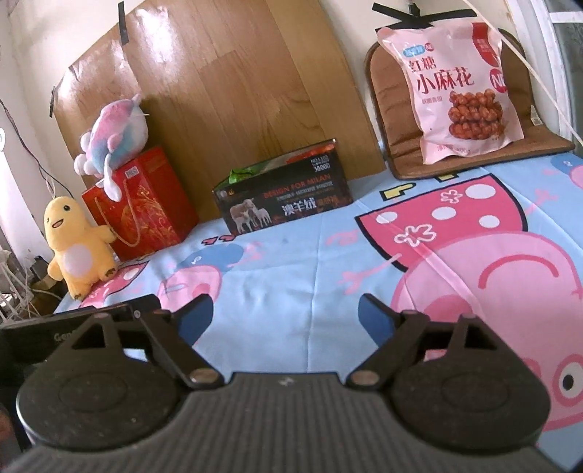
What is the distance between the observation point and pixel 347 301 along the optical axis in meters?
0.22

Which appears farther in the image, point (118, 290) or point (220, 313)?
point (118, 290)

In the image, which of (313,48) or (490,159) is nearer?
(490,159)

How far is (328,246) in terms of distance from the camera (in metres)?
0.30

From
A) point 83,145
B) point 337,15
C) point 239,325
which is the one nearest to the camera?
point 239,325

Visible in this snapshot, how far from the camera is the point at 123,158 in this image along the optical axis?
442 mm

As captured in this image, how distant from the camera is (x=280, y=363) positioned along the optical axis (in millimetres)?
188

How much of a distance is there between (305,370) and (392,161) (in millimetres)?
412

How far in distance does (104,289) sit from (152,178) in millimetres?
241

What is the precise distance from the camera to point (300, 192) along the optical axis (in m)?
0.38

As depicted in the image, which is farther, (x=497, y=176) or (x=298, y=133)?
(x=298, y=133)

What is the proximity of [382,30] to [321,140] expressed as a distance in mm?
242

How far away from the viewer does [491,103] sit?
11.38 inches

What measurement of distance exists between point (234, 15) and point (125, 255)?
0.56m

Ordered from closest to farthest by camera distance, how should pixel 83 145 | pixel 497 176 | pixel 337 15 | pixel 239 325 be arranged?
pixel 239 325 → pixel 497 176 → pixel 337 15 → pixel 83 145

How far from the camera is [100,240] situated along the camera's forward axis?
1.614ft

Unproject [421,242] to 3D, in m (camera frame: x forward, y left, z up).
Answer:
(0.238, -0.130, -0.007)

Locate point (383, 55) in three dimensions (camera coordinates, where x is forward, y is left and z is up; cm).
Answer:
(37.4, -17.0, 31.3)

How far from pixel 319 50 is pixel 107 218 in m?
0.55

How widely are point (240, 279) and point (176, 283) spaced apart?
11.6cm

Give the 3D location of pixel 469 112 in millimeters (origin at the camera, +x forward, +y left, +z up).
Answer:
(309, -275, 186)

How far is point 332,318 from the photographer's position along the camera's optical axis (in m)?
0.21

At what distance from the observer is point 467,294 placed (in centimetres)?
16.5
